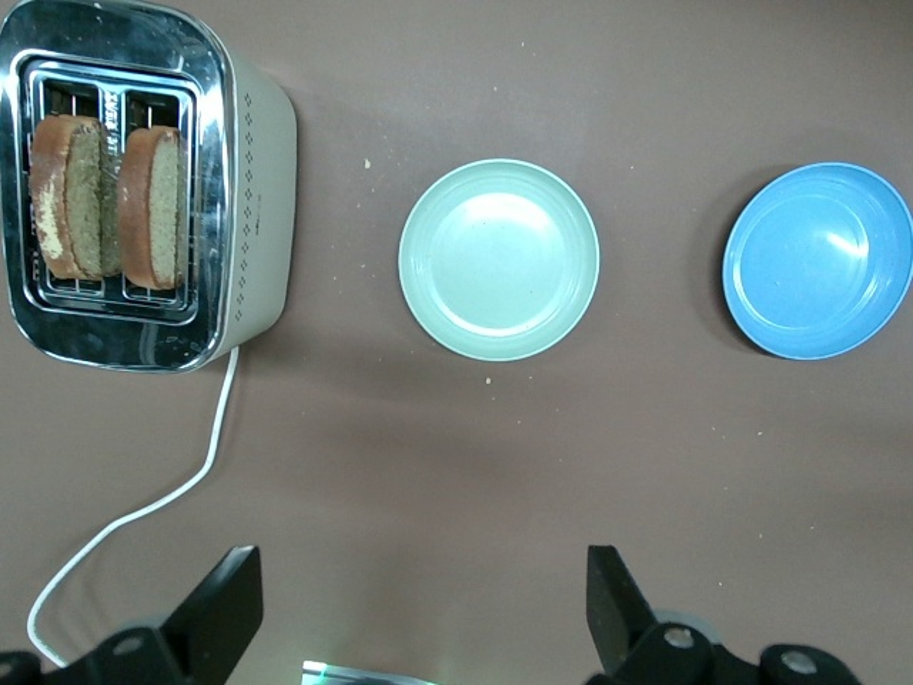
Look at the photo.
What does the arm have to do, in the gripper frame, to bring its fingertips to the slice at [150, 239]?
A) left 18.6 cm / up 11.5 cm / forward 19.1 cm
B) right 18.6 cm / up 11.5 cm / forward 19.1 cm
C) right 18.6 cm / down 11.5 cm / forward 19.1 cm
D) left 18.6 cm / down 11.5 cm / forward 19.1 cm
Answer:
A) left 18.6 cm / up 11.5 cm / forward 19.1 cm
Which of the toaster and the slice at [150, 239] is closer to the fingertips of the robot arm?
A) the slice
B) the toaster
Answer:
A) the slice
